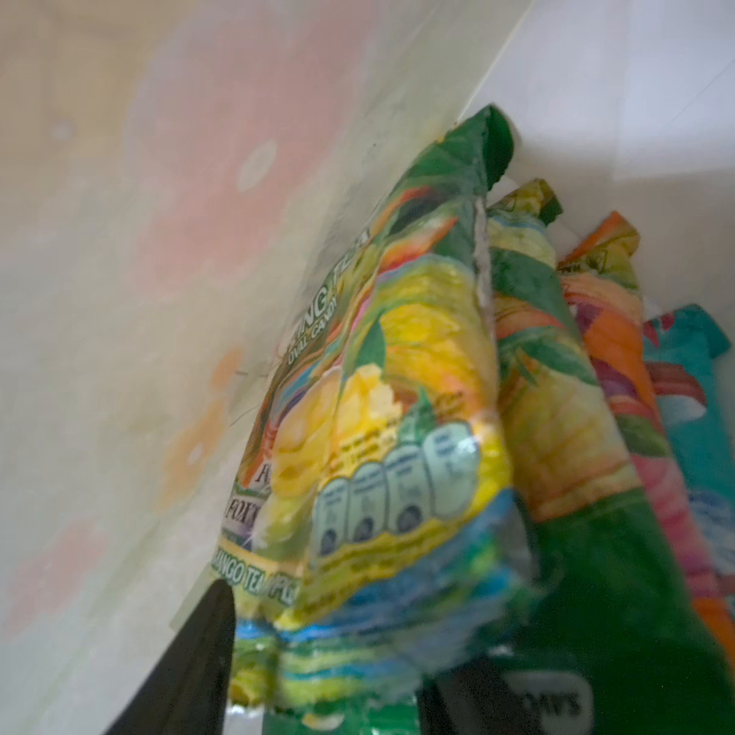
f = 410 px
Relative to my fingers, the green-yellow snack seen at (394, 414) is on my right.
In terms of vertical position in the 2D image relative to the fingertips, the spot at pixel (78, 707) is further down.
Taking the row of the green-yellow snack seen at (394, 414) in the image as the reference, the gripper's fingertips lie below it.
